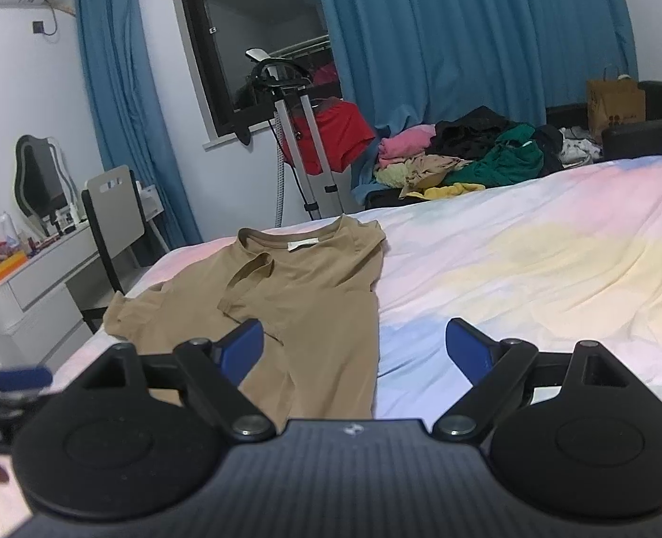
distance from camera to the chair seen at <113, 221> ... 4.1 ft
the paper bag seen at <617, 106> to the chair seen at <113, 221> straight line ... 7.4 ft
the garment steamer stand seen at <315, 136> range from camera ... 4.2 ft
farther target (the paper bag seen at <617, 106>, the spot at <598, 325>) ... the paper bag seen at <617, 106>
